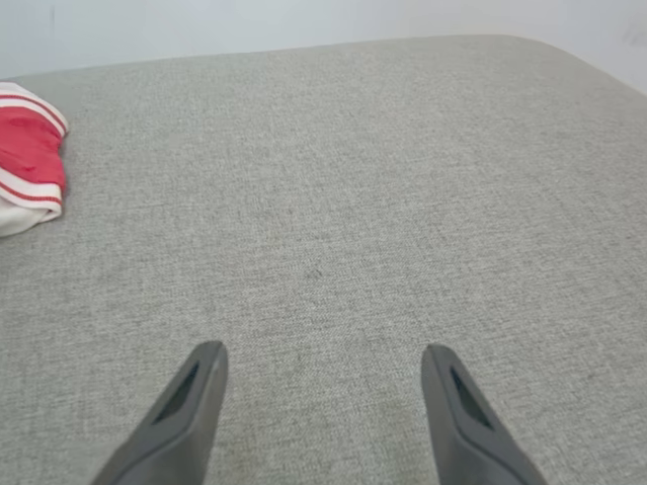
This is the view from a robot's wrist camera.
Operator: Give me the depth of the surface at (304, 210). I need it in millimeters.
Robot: 207
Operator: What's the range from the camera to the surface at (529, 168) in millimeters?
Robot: 239
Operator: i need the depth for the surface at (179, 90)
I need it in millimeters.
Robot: 311
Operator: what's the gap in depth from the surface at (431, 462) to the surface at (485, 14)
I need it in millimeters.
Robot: 495
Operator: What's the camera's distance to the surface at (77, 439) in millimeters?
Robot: 134
